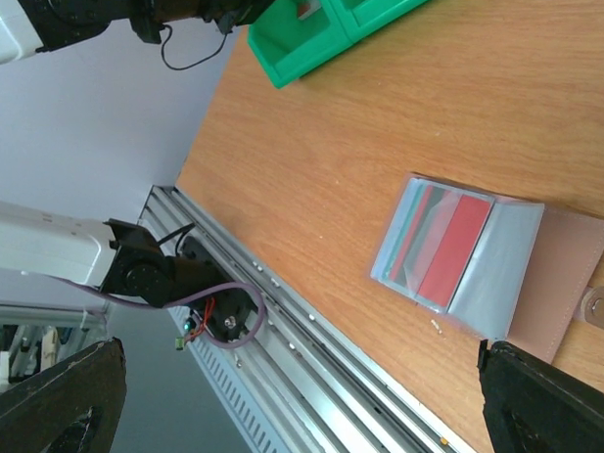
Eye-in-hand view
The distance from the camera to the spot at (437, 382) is 29.0 centimeters.
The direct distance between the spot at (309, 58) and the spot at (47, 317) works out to 66.3 centimeters.
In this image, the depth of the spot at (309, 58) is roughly 43.6 centimeters.
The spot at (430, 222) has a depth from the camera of 30.7 centimeters.
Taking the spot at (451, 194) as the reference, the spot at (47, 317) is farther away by 40.8 centimeters.
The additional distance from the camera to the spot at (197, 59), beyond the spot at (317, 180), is 26.2 centimeters.
